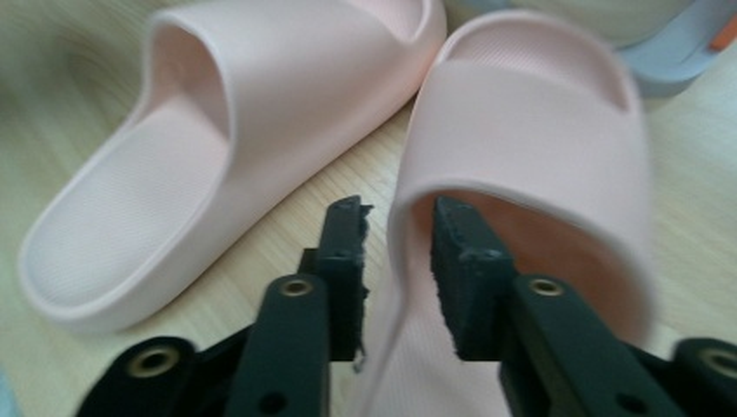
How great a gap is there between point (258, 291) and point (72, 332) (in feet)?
0.337

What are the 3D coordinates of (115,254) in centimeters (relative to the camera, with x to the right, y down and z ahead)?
(-12.0, 2.2, 17.9)

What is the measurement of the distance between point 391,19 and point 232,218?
0.129m

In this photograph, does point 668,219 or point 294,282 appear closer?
point 294,282

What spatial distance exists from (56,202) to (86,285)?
5.1cm

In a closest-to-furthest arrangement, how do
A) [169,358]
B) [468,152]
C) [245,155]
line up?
[169,358] → [468,152] → [245,155]

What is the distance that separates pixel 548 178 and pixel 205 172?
15.6cm

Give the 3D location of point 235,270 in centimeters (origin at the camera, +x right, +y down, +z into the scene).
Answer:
(-6.8, 3.2, 19.4)

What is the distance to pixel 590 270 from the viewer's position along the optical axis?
0.414 feet

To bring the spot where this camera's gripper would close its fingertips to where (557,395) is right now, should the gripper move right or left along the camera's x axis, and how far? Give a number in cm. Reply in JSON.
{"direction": "right", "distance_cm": 1.8}

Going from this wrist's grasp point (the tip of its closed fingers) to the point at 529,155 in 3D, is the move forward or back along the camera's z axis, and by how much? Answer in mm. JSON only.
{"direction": "forward", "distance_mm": 20}

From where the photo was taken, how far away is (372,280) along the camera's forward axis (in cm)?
18.1

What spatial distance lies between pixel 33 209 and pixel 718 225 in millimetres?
366

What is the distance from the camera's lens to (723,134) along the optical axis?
0.181 m

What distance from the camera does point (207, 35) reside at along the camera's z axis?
0.466 ft

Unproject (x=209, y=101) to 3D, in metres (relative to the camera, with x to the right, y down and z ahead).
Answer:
(-0.086, -0.058, 0.204)

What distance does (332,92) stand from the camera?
17.8 cm

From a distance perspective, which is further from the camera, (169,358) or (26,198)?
(26,198)

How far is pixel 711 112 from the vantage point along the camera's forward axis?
18.6 centimetres

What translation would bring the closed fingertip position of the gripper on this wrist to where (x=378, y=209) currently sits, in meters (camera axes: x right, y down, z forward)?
(-0.004, -0.006, 0.082)

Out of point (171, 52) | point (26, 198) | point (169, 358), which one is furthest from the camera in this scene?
point (26, 198)

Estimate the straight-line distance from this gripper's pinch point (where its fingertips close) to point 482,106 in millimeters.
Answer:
64

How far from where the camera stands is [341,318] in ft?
0.258

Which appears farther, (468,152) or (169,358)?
(468,152)

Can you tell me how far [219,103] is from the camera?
0.663ft

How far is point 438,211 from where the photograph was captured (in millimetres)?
97

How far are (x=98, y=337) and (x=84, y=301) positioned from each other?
0.098ft
